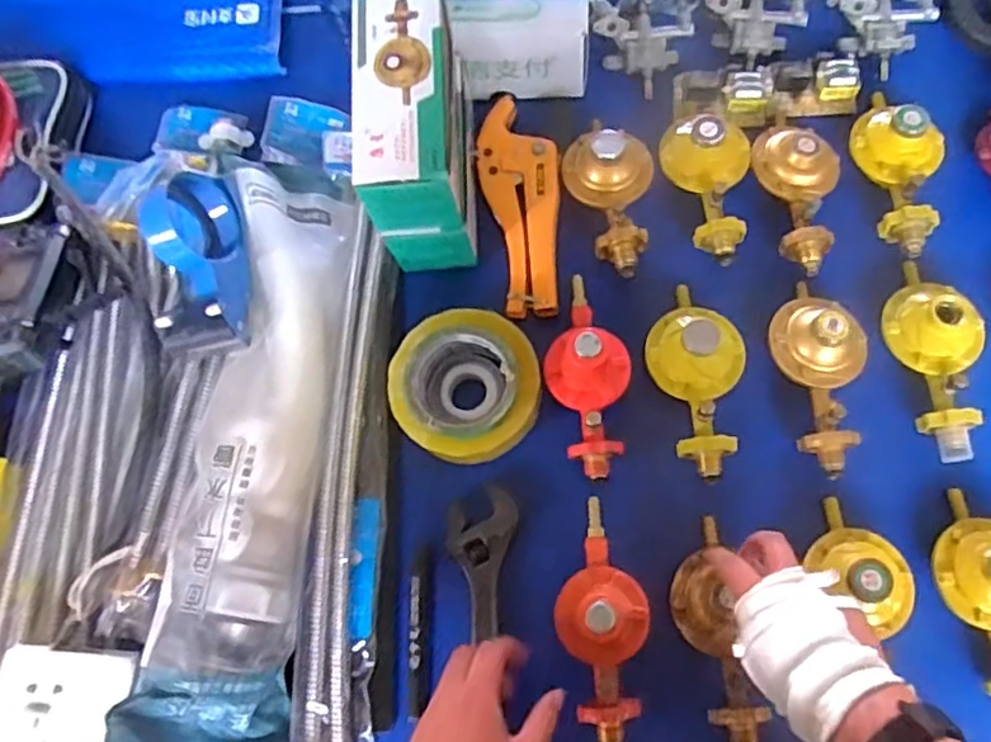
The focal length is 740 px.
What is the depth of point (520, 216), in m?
0.689
